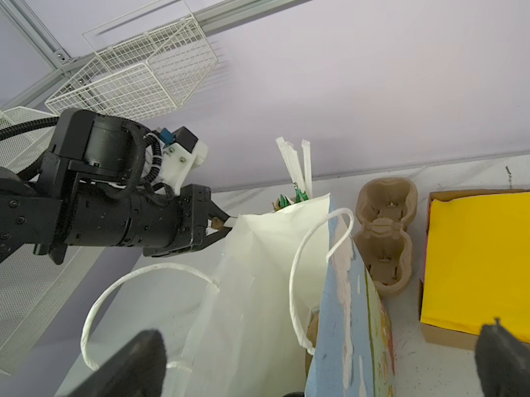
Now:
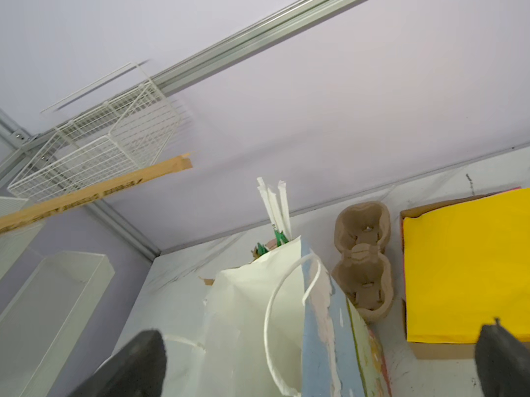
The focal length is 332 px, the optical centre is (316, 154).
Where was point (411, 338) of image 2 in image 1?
[425, 320]
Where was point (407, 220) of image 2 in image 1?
[435, 203]
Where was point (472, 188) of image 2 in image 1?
[510, 181]
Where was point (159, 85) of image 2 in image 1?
[200, 22]
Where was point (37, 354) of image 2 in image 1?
[57, 266]
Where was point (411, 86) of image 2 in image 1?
[464, 62]
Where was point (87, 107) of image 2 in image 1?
[127, 35]
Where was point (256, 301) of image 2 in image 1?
[273, 253]
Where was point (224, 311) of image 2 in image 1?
[241, 255]
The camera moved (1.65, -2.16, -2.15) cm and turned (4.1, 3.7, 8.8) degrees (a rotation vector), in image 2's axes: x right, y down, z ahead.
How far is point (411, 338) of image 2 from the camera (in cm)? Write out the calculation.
Same point in image 1: (425, 320)
Lens distortion: small, but non-square pixels can throw off triangulation
Depth ≈ 43.0 cm
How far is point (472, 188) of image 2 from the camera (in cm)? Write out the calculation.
Same point in image 1: (510, 181)
Lens distortion: small
Without the rotation = (510, 181) rotated by (-4.1, -3.7, -8.8) degrees = (487, 176)
Disparity in x = 487 − 472 = 15 px
Pixels from centre = 487 − 316 = 171 px
Depth = (focal length × move right − pixels from centre × move ahead) ÷ disparity = (332 × 1.65 − 171 × (-2.15)) ÷ 15 = (547.8 − (-367.65)) ÷ 15 = 915.45 ÷ 15 = 61.0 cm
